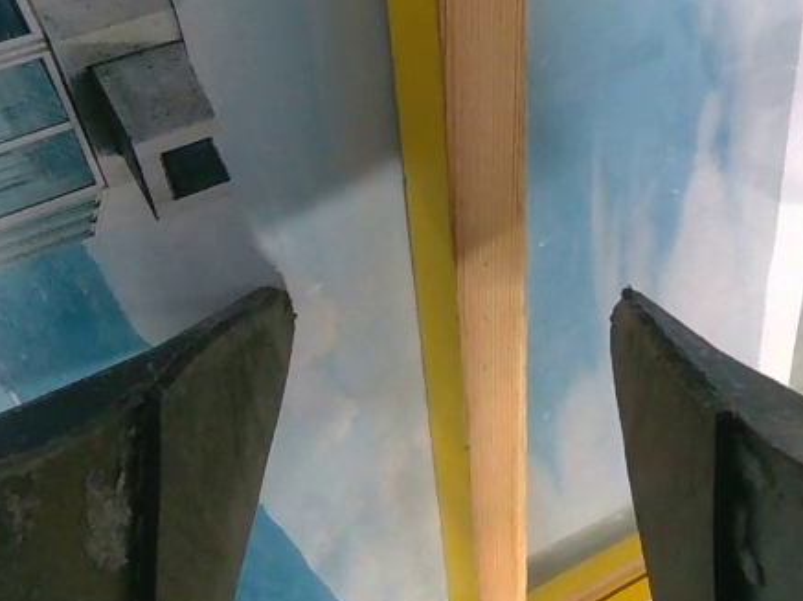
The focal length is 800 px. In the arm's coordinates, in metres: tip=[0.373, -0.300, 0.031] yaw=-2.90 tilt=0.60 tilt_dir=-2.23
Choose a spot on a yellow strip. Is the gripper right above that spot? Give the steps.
Yellow strip: pixel (427, 147)
Going straight down, the gripper lands at: (417, 267)
Gap right in the image ≈ 0.002 m
Gap up in the image ≈ 0.026 m
Image right, in the arm's axes = (cos(yaw), sin(yaw)) = (cos(-2.90), sin(-2.90)) = (-0.971, -0.239)
Image up, in the arm's axes = (-sin(yaw), cos(yaw)) = (0.239, -0.971)
Move = gap right × image right + gap up × image up = 0.002 × (-0.971, -0.239) + 0.026 × (0.239, -0.971) = (0.004, -0.026) m
Goal = tip + move = (0.373, -0.300) + (0.004, -0.026) = (0.377, -0.326) m
Length of the move = √(0.004² + (-0.026)²) = 0.026 m
Lined up (within 0.02 m)? 0.026 ≥ 0.02, so no
